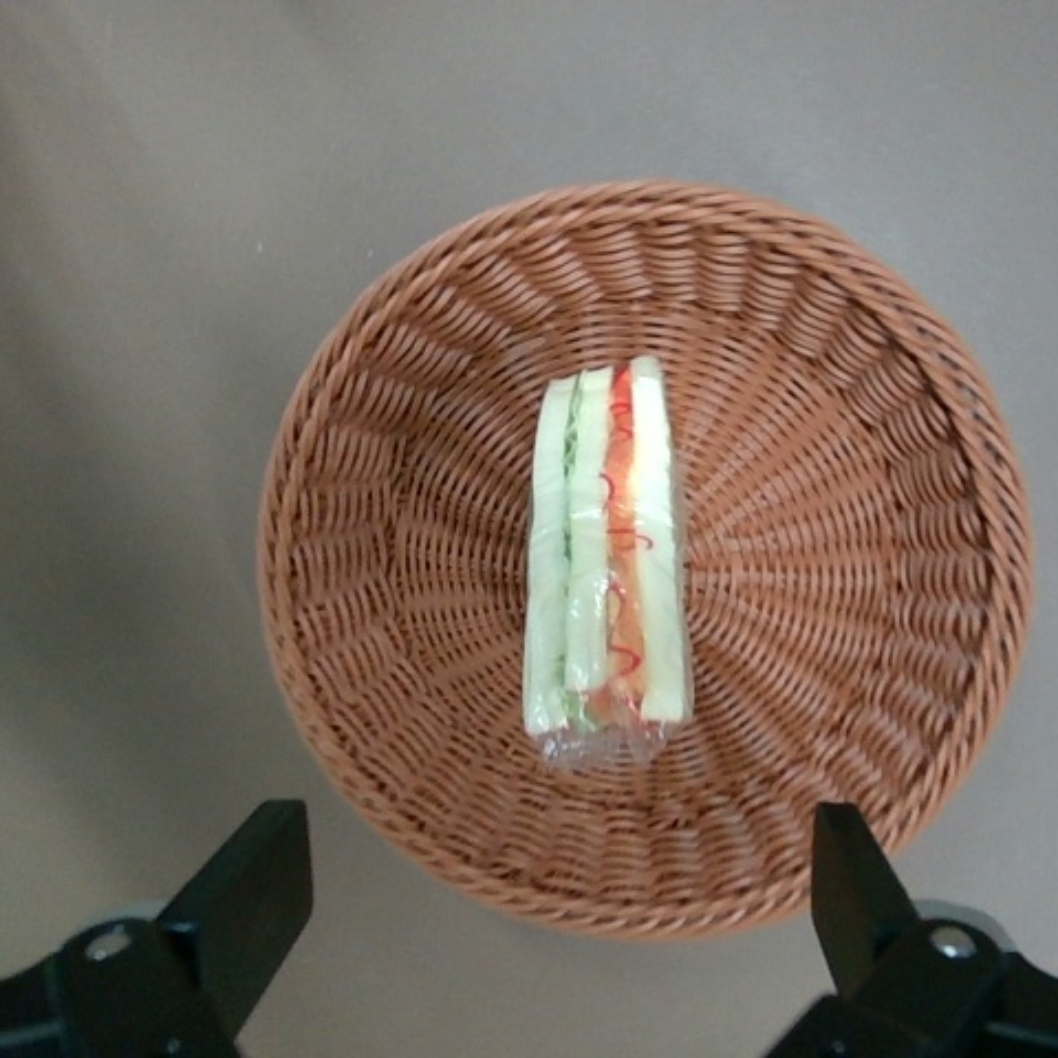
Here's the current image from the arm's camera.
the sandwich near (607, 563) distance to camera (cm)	27.7
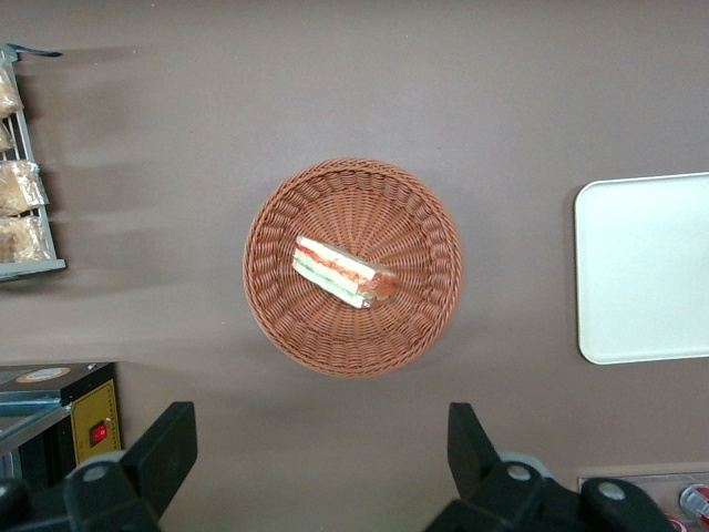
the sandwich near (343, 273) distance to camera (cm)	52.0
